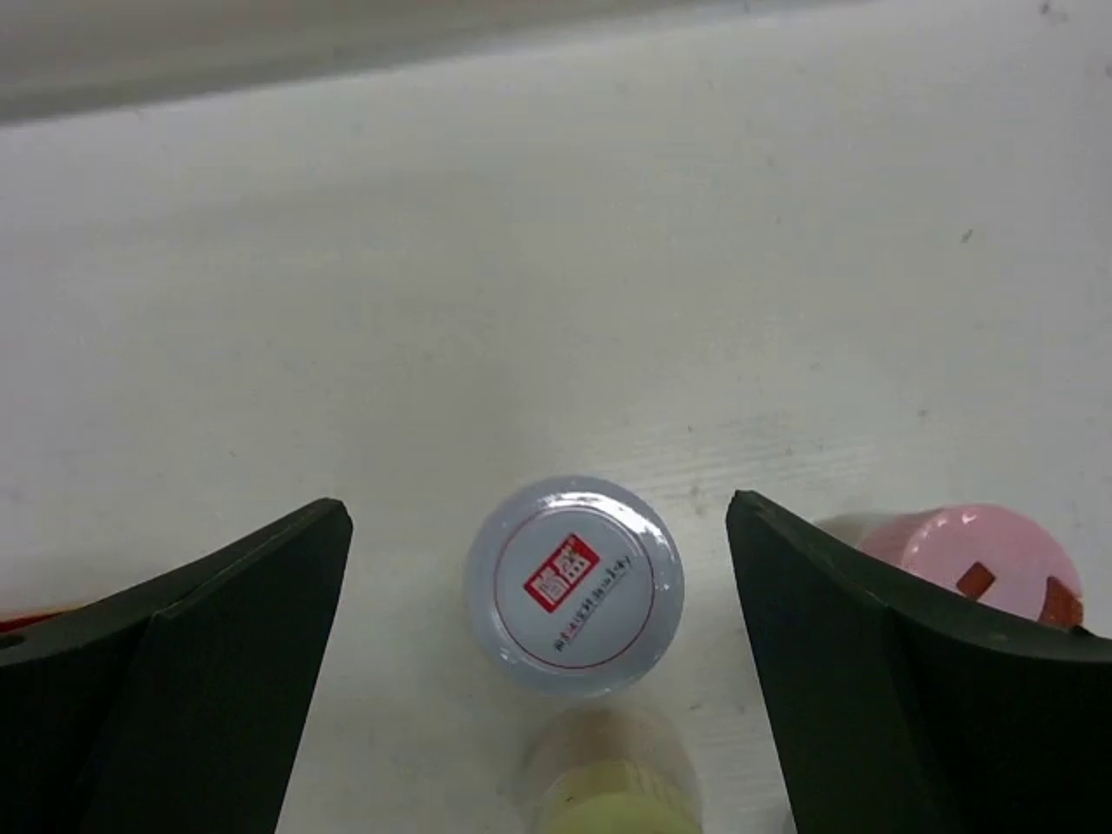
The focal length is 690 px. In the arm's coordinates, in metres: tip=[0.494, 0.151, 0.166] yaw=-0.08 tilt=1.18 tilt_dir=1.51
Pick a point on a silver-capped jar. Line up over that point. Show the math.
Silver-capped jar: at (574, 581)
Going straight down, the gripper lands at: (551, 539)
Error right in the picture: about 0.006 m
Error up in the picture: about -0.012 m
Picture right, in the arm's axes = (cos(yaw), sin(yaw)) = (cos(-0.08), sin(-0.08)) = (0.997, -0.080)
Picture up, in the arm's axes = (-sin(yaw), cos(yaw)) = (0.080, 0.997)
Move = error right * picture right + error up * picture up = 0.006 * (0.997, -0.080) + (-0.012) * (0.080, 0.997) = (0.005, -0.012) m
Target = tip + move = (0.494, 0.151) + (0.005, -0.012) = (0.499, 0.139) m
Distance to move = sqrt(0.005^2 + (-0.012)^2) = 0.013 m
Lined up to begin with (within 0.02 m)? 0.013 < 0.02, so yes
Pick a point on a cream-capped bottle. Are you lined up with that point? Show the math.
Cream-capped bottle: at (619, 798)
Going straight down, the gripper lands at: (551, 539)
Error right in the picture: about 0.016 m
Error up in the picture: about -0.064 m
Picture right, in the arm's axes = (cos(yaw), sin(yaw)) = (cos(-0.08), sin(-0.08)) = (0.997, -0.080)
Picture up, in the arm's axes = (-sin(yaw), cos(yaw)) = (0.080, 0.997)
Move = error right * picture right + error up * picture up = 0.016 * (0.997, -0.080) + (-0.064) * (0.080, 0.997) = (0.011, -0.065) m
Target = tip + move = (0.494, 0.151) + (0.011, -0.065) = (0.505, 0.086) m
Distance to move = sqrt(0.011^2 + (-0.065)^2) = 0.066 m
Lined up (within 0.02 m)? 0.066 >= 0.02, so no
